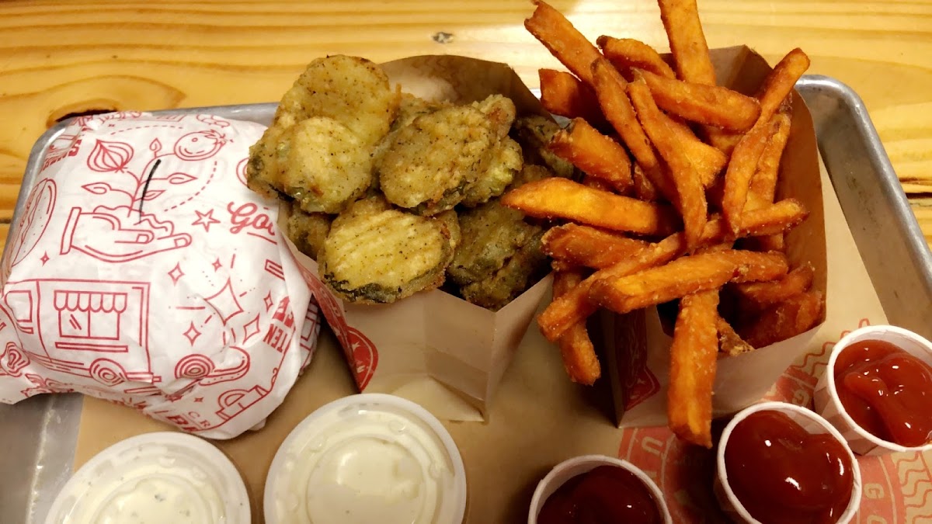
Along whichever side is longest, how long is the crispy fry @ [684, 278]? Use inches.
roughly 2.5 inches
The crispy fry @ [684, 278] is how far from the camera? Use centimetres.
roughly 26.9 centimetres
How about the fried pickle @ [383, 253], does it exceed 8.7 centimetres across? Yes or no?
no
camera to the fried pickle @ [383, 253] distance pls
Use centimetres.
roughly 28.0 centimetres
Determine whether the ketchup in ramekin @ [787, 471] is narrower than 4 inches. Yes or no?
yes
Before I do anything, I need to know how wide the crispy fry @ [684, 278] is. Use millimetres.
roughly 11 millimetres
